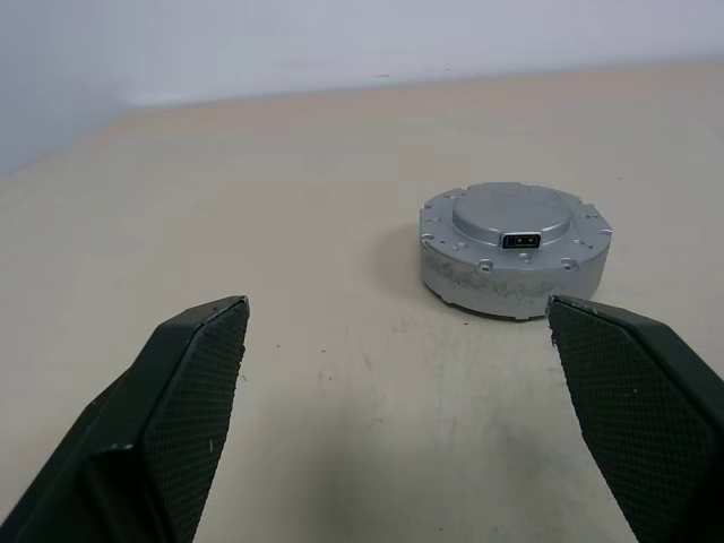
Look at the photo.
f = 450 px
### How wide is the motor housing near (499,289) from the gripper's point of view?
77 millimeters.

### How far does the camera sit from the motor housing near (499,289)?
178 millimeters.

